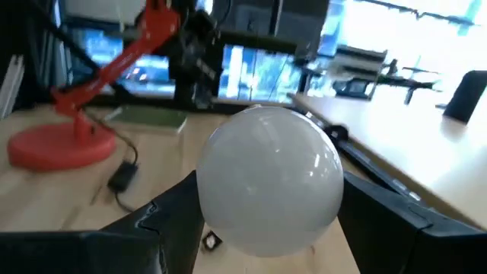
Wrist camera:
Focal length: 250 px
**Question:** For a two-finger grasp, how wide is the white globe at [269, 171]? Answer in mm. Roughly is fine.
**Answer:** 53mm

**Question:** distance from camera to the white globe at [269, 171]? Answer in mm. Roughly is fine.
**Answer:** 82mm

